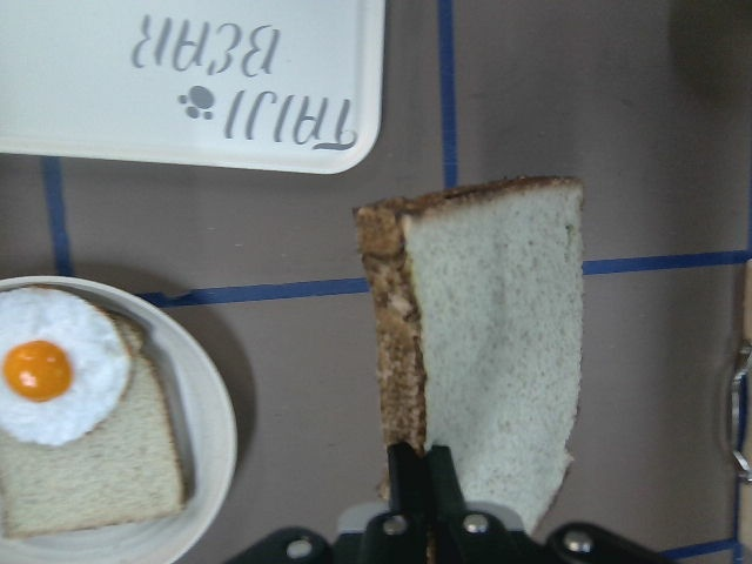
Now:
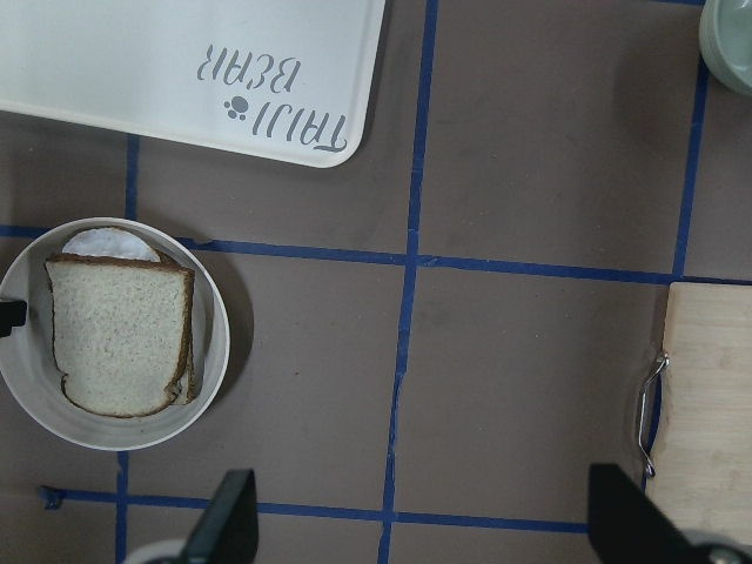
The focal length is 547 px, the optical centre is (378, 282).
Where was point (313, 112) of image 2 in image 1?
[305, 98]
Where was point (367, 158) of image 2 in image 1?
[385, 153]
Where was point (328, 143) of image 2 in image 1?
[332, 139]
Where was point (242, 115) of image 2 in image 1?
[208, 112]
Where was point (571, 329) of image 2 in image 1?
[648, 332]
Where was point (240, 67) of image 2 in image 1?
[194, 44]
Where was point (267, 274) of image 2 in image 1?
[271, 324]
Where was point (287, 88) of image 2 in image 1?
[266, 69]
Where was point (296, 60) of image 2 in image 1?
[273, 28]
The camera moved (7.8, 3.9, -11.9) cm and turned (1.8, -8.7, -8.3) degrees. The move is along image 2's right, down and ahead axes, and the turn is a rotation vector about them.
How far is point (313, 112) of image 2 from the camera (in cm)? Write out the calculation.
In image 1: (305, 98)
Lens distortion: small
With the camera's turn undone = (305, 98) rotated by (-1.8, 8.7, 8.3) degrees = (414, 115)
Parallax in x = 414 - 313 = 101 px
Pixels from centre = 414 - 378 = 36 px
Depth = (focal length * move right - pixels from centre * move ahead) / parallax = (547 * 7.8 - 36 * (-11.9)) / 101 = (4266.6 - (-428.4)) / 101 = 4695 / 101 = 46.5 cm
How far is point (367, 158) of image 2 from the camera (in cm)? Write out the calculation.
In image 1: (385, 153)
Lens distortion: small
With the camera's turn undone = (385, 153) rotated by (-1.8, 8.7, 8.3) degrees = (486, 177)
Parallax in x = 486 - 367 = 119 px
Pixels from centre = 486 - 378 = 108 px
Depth = (focal length * move right - pixels from centre * move ahead) / parallax = (547 * 7.8 - 108 * (-11.9)) / 119 = (4266.6 - (-1285.2)) / 119 = 5551.8 / 119 = 46.7 cm
